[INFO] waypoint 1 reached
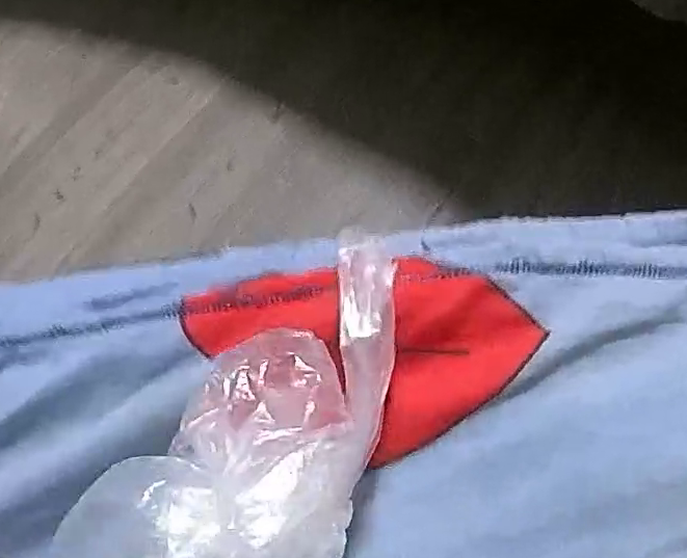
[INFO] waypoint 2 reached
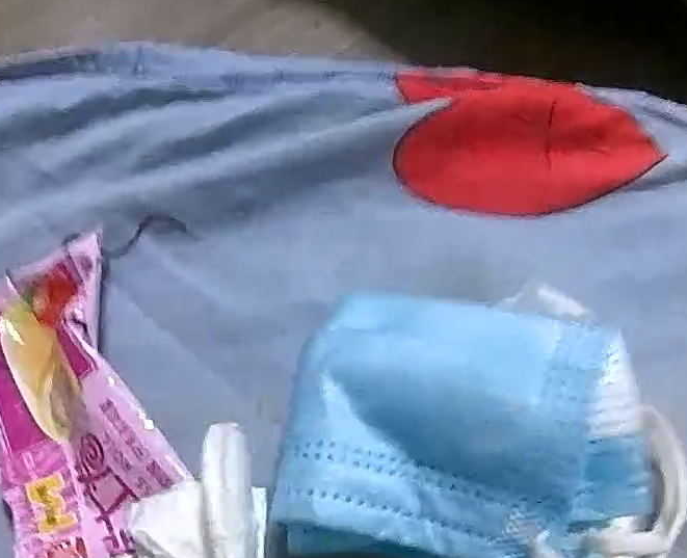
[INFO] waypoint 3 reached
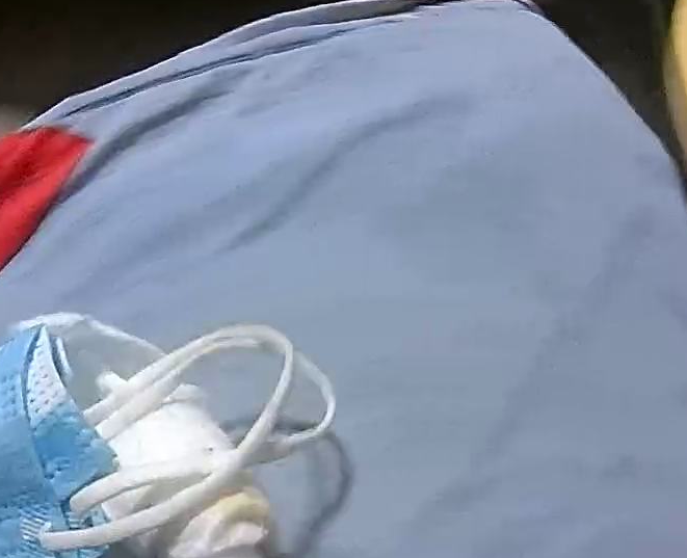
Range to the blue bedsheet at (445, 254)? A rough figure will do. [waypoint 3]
168 mm

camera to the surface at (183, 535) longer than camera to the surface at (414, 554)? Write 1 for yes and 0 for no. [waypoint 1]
0

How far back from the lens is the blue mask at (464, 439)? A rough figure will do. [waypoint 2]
112 mm

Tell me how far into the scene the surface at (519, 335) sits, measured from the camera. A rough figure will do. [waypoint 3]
153 mm

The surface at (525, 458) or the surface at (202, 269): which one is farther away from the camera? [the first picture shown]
the surface at (202, 269)

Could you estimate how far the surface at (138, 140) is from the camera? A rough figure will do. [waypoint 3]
201 mm

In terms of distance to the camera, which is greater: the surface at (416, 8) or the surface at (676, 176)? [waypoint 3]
the surface at (416, 8)

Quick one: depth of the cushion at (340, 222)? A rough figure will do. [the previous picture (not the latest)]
192 mm

